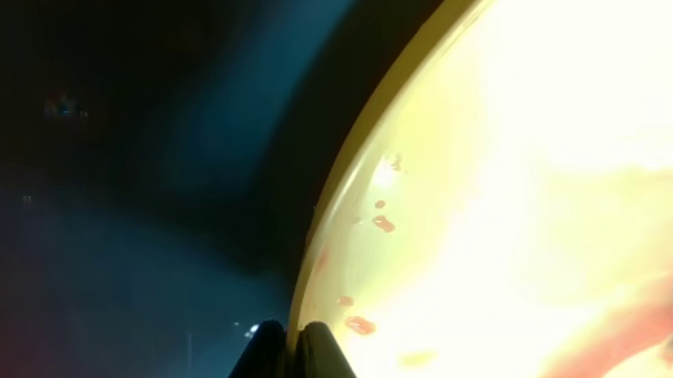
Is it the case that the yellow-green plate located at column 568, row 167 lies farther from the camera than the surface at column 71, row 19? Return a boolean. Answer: True
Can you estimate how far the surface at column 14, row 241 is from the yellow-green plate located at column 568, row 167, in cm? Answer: 10.6 cm
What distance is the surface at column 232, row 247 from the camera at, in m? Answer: 0.099 m
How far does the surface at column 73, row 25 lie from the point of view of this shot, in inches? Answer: 2.7 in
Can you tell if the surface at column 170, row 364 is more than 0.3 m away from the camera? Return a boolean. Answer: False
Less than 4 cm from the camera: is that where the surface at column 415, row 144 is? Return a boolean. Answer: False
